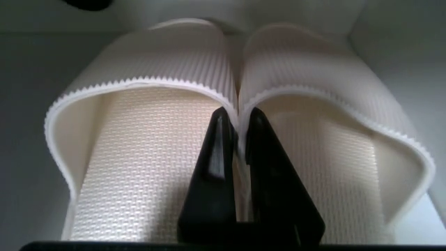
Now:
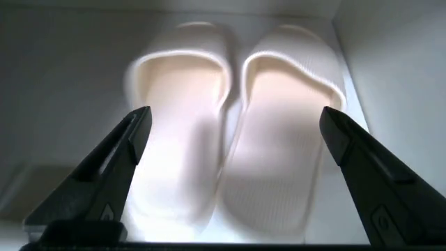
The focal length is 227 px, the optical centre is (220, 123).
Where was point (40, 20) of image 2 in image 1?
out of view
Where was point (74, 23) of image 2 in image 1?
out of view
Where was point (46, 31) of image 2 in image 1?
out of view
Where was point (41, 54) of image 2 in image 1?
out of view
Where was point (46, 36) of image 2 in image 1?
out of view
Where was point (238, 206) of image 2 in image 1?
out of view
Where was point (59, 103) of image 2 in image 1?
out of view
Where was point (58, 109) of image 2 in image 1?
out of view
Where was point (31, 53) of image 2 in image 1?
out of view
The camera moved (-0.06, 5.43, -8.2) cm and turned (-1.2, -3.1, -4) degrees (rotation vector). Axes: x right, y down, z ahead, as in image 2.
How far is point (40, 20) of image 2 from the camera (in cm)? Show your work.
In image 1: out of view, so can't triangulate
Depth ≈ 29.1 cm
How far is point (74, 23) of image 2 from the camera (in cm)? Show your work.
In image 1: out of view, so can't triangulate
Depth ≈ 29.0 cm
